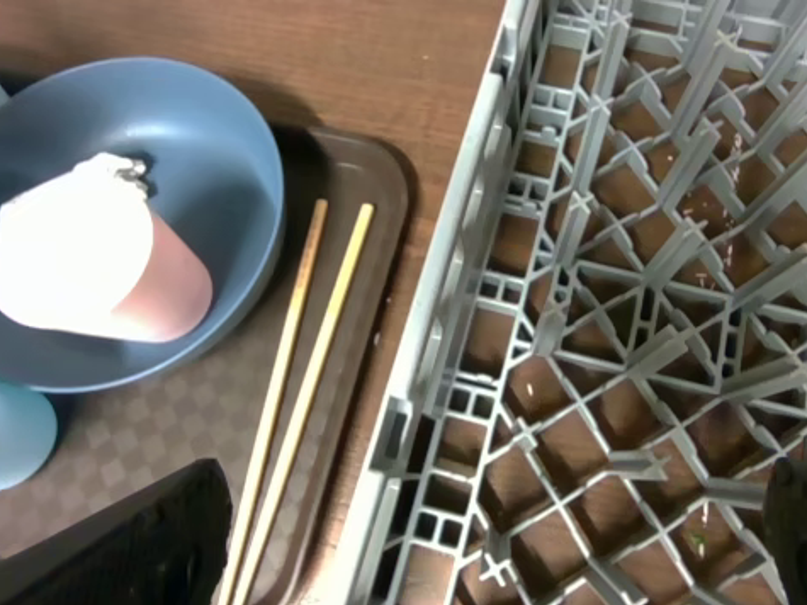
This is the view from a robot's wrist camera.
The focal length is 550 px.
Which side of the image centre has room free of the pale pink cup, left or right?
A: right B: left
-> A
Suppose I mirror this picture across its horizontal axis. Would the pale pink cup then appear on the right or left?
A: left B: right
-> A
